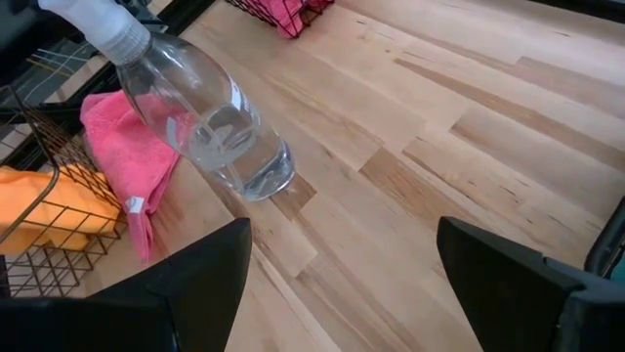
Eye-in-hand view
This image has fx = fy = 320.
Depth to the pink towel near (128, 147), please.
Approx. 456 millimeters.
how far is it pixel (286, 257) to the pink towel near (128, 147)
Approx. 302 millimeters.
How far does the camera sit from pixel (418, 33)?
Approx. 393 millimeters.
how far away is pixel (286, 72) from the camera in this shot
Approx. 445 millimeters.
